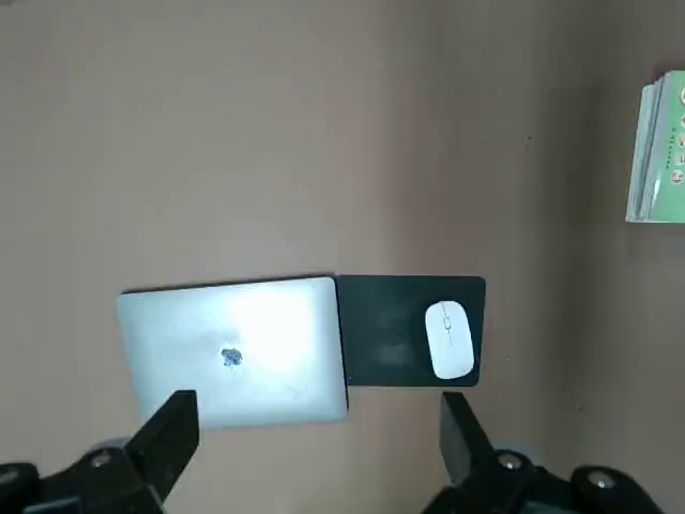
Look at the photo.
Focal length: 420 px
measured distance the spot at (645, 378) to the spot at (143, 322) (cm) = 71.7
depth reading for the spot at (100, 484) (cm) = 8.7
camera depth of the spot at (645, 378) (cm) = 59.1
the spot at (356, 307) depth value (cm) = 57.4
measured depth of the spot at (240, 393) (cm) = 59.0
straight-line distance the spot at (552, 146) to the spot at (426, 283) (cm) = 24.1
depth reading for the spot at (426, 283) (cm) = 56.7
